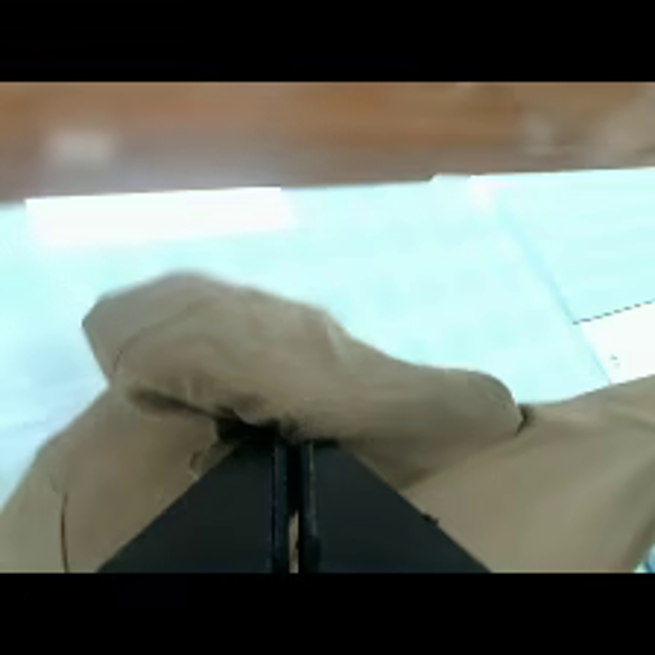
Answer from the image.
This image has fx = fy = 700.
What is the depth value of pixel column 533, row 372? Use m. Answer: Depth: 0.816 m.
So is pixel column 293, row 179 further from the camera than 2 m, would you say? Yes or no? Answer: No.
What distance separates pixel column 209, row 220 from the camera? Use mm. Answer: Close to 686 mm.
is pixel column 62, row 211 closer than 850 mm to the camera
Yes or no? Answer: Yes.
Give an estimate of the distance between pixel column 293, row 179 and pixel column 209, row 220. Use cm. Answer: Approximately 13.2 cm.
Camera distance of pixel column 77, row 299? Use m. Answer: Close to 0.578 m.
